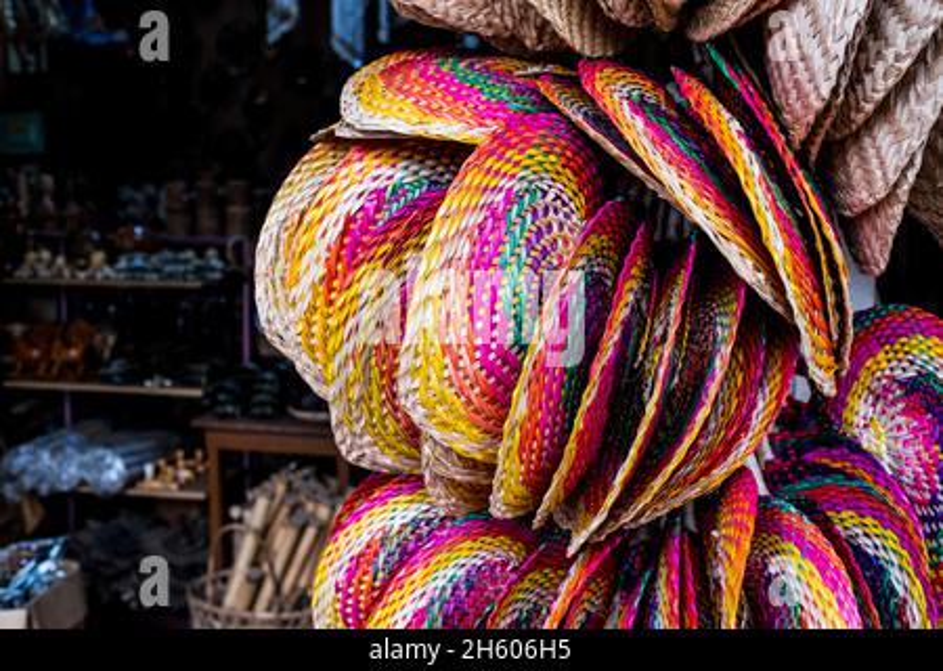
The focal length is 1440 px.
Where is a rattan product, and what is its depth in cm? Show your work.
Pixel: (491, 277)
Edge pixels: (432, 437), (554, 114)
Span in the image = √((554 − 432)² + (437 − 114)²) = 345 px
Real span ≈ 26.0 cm
Depth = focal length × real span / span in the image = 1440 × 26.0 / 345 = 108.5 cm
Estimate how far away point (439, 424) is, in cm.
110.9
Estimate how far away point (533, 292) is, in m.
1.075
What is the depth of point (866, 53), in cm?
110.2
